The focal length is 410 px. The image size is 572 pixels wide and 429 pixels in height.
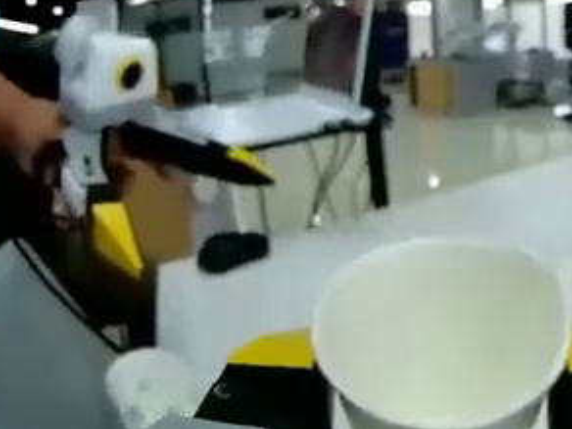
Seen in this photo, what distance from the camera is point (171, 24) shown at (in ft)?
18.64

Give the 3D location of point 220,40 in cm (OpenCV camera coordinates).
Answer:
(-108.1, -241.3, 564.4)

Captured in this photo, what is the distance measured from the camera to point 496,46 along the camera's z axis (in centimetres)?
444.1

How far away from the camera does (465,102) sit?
4.67 m

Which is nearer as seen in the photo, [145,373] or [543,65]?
[145,373]

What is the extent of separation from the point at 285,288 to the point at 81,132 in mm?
277

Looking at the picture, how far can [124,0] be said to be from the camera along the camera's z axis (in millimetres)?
5730

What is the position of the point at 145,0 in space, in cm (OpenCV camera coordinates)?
(-242.6, -305.0, 563.3)

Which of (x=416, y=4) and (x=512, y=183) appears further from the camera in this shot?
(x=416, y=4)

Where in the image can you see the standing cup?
[445, 379]

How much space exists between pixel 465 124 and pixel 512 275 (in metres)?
4.95

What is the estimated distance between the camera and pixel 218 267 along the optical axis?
1.739 ft

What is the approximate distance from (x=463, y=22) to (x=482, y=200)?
5.12 meters

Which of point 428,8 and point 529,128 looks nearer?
point 529,128

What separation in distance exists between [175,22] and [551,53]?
5.32 meters

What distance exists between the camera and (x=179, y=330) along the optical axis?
1.402 feet

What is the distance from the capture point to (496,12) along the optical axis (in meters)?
4.41

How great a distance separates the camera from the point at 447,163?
11.024 ft
